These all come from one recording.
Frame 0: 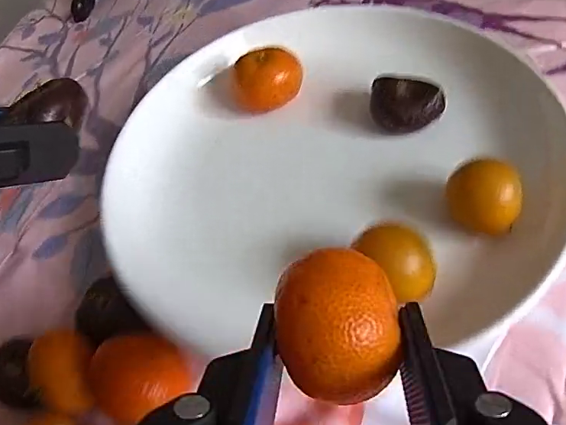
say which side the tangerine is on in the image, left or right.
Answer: left
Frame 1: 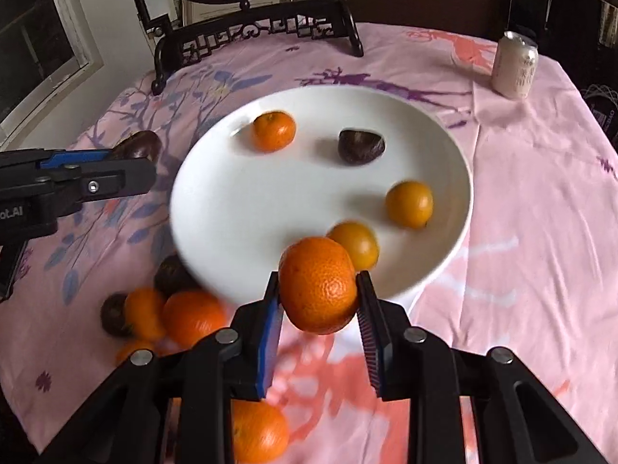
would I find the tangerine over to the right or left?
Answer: left
